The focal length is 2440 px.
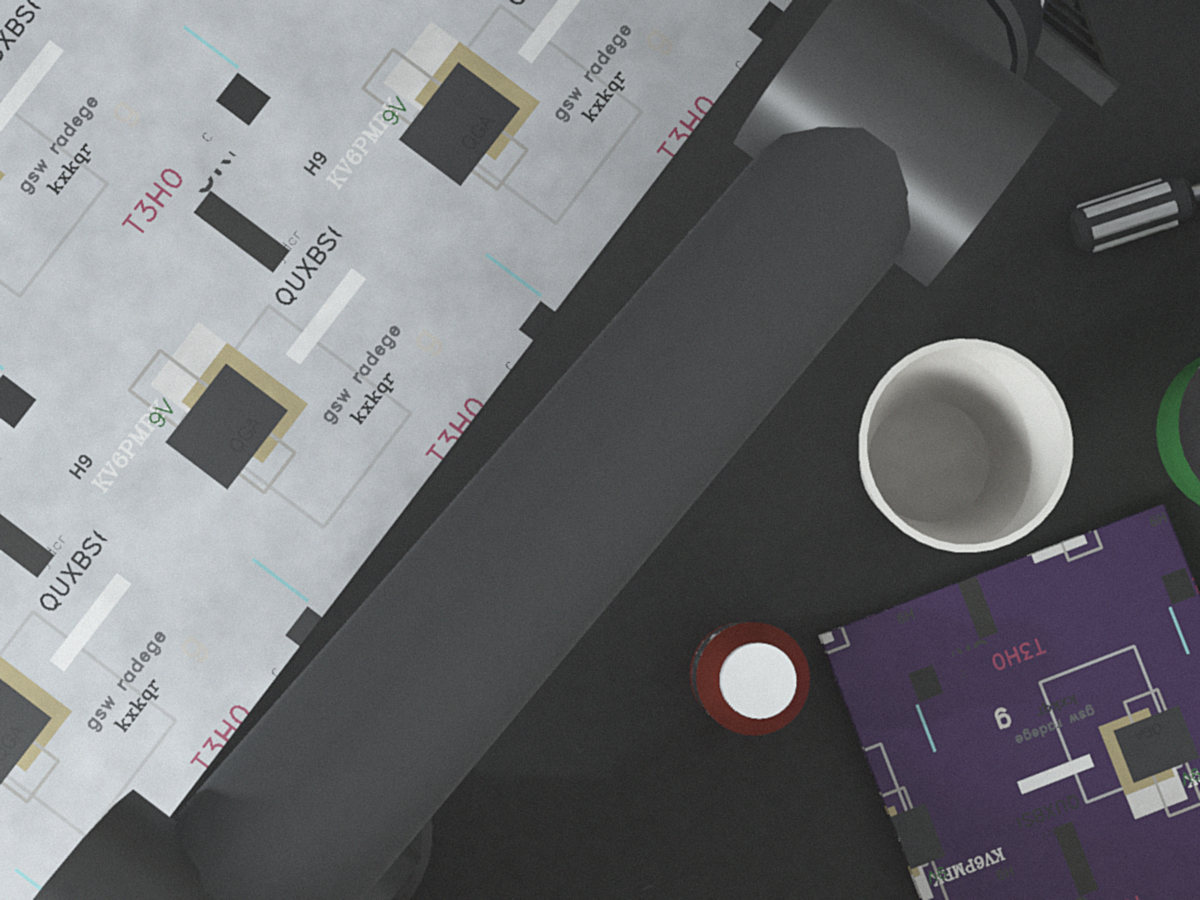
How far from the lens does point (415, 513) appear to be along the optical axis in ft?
3.542

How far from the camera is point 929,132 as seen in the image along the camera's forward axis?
29.27 inches

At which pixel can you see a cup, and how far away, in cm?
[965,445], 108.0 cm

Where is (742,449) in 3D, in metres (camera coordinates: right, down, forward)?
(0.063, 0.000, 1.083)

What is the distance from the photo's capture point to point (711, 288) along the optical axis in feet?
2.375

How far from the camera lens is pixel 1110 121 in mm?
1094

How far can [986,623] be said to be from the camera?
3.500 feet

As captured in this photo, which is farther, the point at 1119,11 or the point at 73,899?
the point at 1119,11

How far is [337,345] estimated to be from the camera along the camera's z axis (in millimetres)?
1734

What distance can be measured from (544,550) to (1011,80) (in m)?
0.215

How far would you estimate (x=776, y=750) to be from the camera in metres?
1.074

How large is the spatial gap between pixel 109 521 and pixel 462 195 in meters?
0.341

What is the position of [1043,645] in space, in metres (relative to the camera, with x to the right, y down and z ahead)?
(0.194, 0.085, 1.067)

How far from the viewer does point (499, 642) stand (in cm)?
68.3

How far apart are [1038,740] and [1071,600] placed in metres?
0.063

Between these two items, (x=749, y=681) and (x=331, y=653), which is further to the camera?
(x=749, y=681)

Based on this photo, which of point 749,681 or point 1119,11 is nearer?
point 749,681
